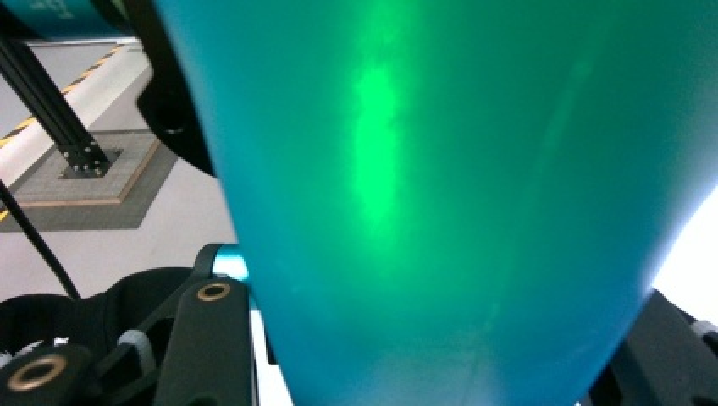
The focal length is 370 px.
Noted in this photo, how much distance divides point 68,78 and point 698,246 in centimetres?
264.3

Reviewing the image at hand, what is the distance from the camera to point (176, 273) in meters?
0.352

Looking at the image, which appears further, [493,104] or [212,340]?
[212,340]

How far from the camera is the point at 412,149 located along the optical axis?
1.64 inches

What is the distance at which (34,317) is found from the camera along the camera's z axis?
0.315m

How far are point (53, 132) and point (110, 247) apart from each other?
38.8 centimetres

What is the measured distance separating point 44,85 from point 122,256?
517mm

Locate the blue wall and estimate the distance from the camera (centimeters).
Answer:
(424,195), 4.4 centimeters

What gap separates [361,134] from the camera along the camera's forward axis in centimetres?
4.2

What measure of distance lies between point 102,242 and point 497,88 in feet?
4.334

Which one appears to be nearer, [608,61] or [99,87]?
[608,61]

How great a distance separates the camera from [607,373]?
2.74 inches

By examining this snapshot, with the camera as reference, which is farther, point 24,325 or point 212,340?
point 24,325

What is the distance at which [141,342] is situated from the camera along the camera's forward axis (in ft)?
0.247

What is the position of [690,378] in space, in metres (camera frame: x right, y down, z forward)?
(0.056, 0.030, 0.062)

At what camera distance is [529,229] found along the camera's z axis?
4.6cm

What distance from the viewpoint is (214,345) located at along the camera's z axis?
6.4cm

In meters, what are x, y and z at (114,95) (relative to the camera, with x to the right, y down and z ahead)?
(-1.218, -0.534, 1.822)
